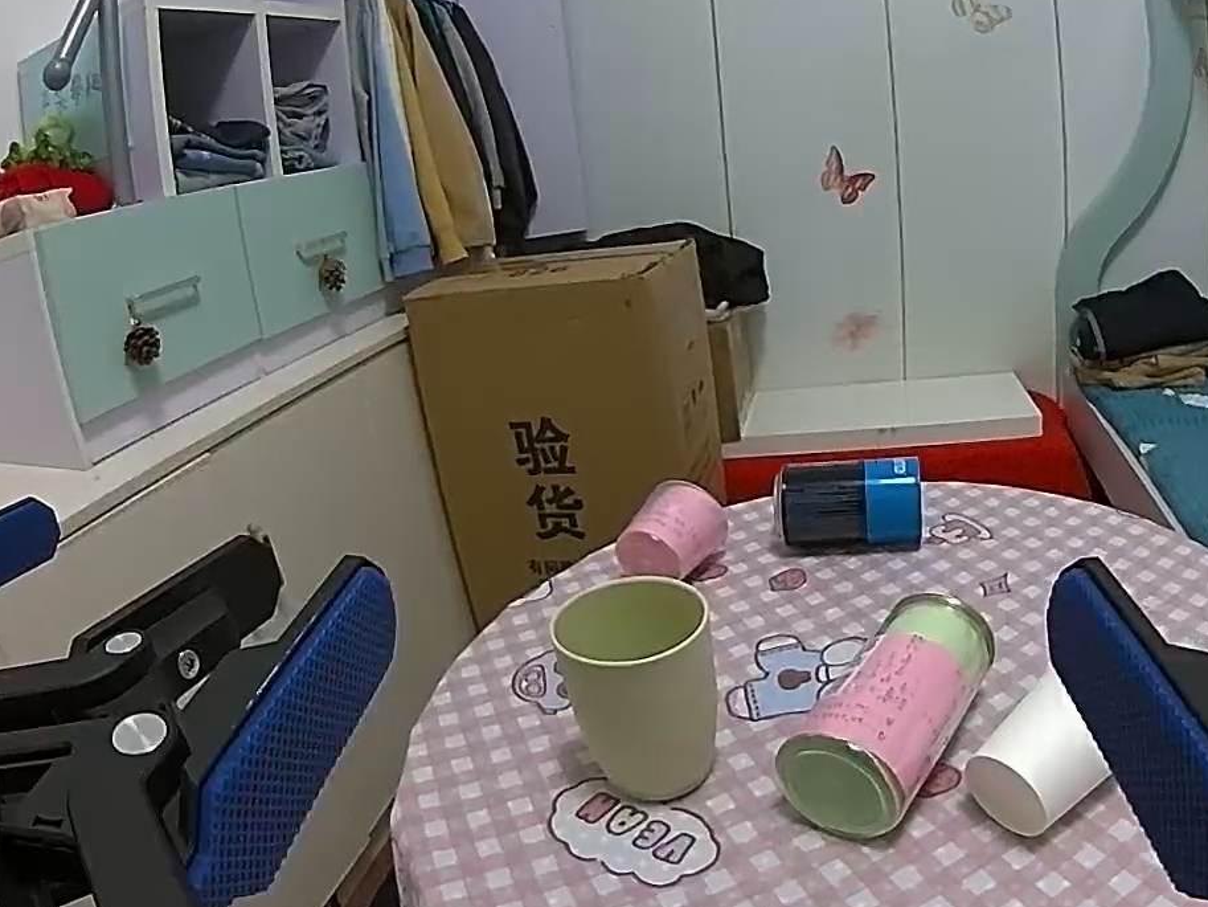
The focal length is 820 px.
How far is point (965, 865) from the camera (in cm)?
30.6
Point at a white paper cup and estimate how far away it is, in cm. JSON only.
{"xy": [1043, 763], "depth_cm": 30.4}
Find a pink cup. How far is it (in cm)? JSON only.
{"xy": [683, 525], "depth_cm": 58.7}
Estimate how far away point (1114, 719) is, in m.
0.087
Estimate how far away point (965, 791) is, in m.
0.352
